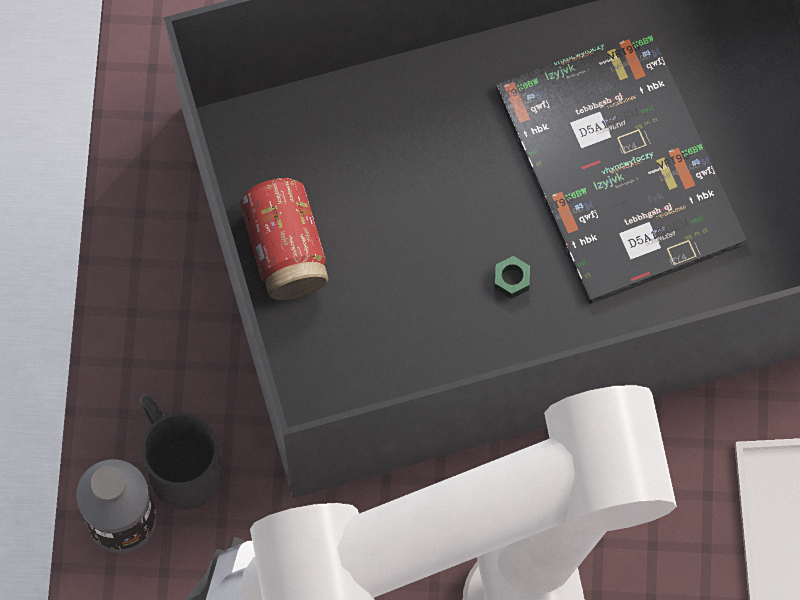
The jar at (284, 238): more than 1 metre from the lens or not?
Yes

What is the distance between the camera and the spot at (480, 441), in m?
Somewhere near 2.79 metres.

Please report the distance between the lens and the book at (620, 165). (Unit: m)
Somewhere near 2.87 metres.

For the log: distance between the nut at (515, 266) and the book at (620, 165), in m?
Approximately 0.14 metres.

What's the camera's distance to the mug at (180, 457), in m?
I'd estimate 2.80 metres.

